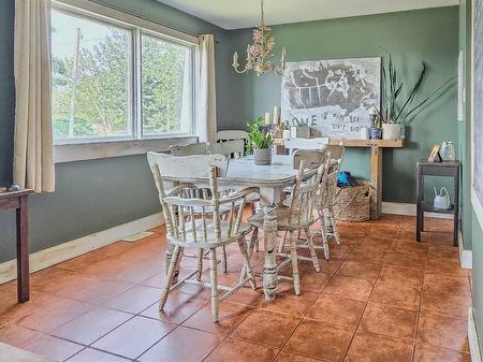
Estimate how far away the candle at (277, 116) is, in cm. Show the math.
Edges: (277, 106), (276, 125)
Actual size: about 24.0 cm
Size in pixels = sqrt((277 - 276)^2 + (125 - 106)^2) = 19 px
Focal length: about 420 px
Depth = focal length * actual size / size in pixels = 420 * 24.0 / 19 = 530.5 cm
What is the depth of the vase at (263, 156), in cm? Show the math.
Edges: (253, 155), (271, 155)
Actual size: about 14.4 cm
Size in pixels = 271 - 253 = 18 px
Depth = focal length * actual size / size in pixels = 420 * 14.4 / 18 = 336.0 cm
